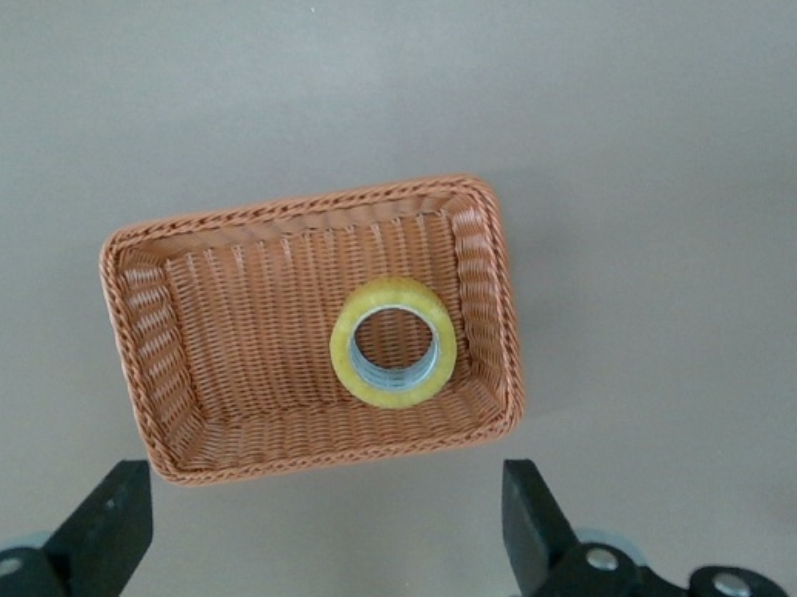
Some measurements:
Q: Exercise: find the lateral displacement from the fingertips to the tape located at column 380, row 386. I need it in centimeters.
A: Right 2.3 cm.
Q: the brown basket located at column 226, row 299 less than 20 cm from the end effector fingertips
A: No.
Q: How far is the tape located at column 380, row 386 from where the picture was taken? I need it in centimeters.
A: 53.6 cm.
